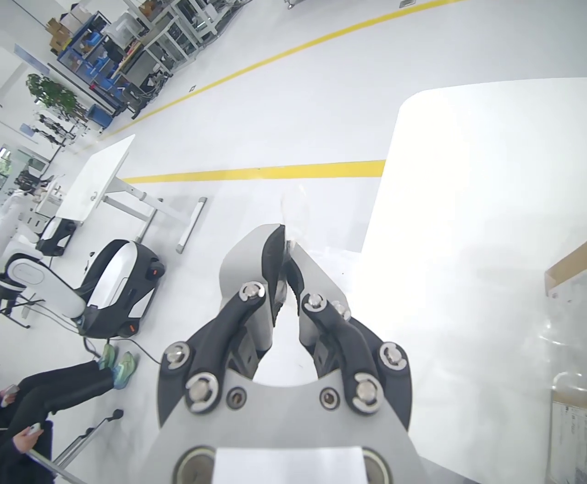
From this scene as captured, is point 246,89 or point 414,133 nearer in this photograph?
point 414,133

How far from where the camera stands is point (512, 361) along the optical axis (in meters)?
0.23

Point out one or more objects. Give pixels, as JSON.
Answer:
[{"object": "thin clear film", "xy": [287, 209]}]

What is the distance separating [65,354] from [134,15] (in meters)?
5.10

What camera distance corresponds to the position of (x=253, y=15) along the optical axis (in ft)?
9.97

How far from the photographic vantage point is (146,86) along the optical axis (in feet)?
13.83

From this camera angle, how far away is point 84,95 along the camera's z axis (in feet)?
15.08

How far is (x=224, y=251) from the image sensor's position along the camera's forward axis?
1413 mm

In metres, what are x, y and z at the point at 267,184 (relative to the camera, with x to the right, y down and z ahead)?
(-0.118, -0.393, 1.452)

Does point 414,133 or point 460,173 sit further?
point 414,133

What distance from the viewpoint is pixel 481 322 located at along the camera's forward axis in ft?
0.84

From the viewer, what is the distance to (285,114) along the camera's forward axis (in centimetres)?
165.6

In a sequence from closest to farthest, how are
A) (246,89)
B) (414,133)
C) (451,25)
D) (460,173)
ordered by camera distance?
(460,173) → (414,133) → (451,25) → (246,89)

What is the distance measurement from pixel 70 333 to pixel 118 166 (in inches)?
80.46

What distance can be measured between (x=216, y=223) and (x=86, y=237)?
8.190 ft

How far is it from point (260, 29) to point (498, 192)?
11.926ft

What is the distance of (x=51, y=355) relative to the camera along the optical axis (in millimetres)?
2128

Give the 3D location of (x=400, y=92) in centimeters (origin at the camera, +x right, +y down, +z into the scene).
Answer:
(65.9, -86.8, 120.6)
